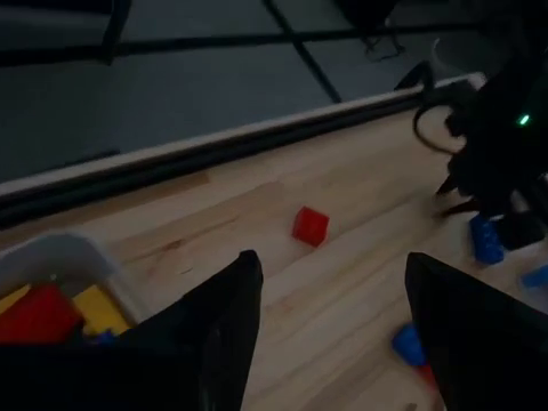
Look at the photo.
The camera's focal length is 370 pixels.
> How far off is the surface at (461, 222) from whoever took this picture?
I'd estimate 51.1 cm.
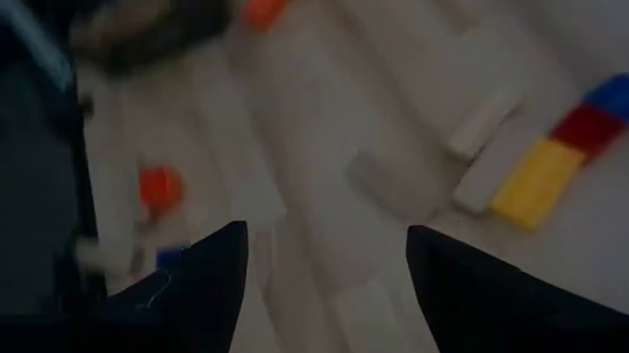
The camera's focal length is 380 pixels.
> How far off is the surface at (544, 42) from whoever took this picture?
I'd estimate 32.3 cm.
